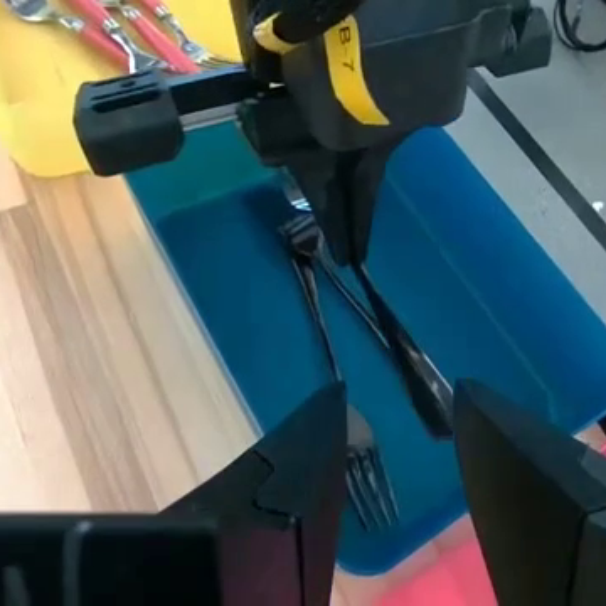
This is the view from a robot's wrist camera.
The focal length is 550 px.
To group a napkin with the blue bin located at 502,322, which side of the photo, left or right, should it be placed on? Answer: right
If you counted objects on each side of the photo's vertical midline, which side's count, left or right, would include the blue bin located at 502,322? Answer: right
